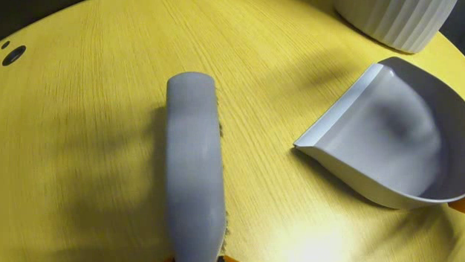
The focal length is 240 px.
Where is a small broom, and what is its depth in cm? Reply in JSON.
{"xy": [194, 179], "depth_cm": 11.9}
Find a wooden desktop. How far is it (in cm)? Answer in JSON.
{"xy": [73, 127], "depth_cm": 20.8}
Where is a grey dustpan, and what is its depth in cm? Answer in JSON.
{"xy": [396, 138], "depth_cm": 18.8}
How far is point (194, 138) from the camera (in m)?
0.13
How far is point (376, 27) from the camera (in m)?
0.23
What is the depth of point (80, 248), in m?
0.16
